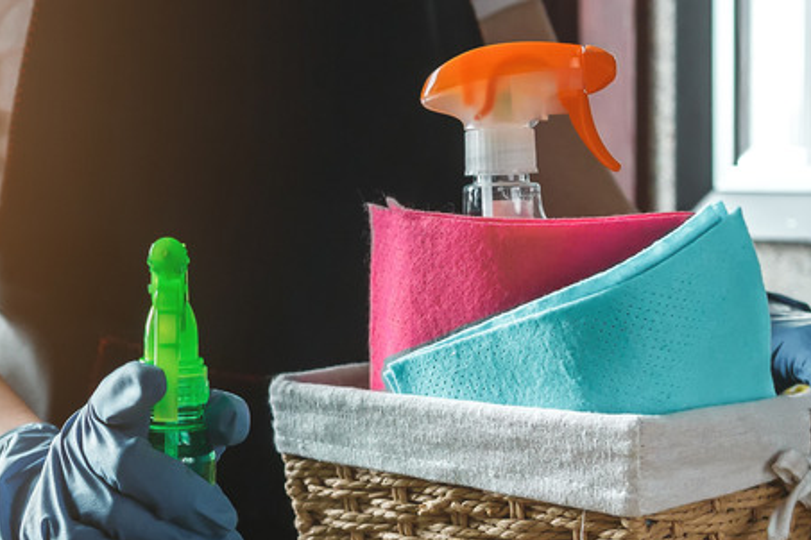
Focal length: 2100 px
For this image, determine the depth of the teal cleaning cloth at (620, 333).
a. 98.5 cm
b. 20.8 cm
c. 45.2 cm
a. 98.5 cm

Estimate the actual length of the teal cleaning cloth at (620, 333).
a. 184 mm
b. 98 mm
a. 184 mm

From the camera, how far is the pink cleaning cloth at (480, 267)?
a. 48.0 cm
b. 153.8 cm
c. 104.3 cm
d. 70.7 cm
c. 104.3 cm

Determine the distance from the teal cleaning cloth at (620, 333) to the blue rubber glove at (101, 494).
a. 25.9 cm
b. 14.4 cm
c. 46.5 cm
a. 25.9 cm

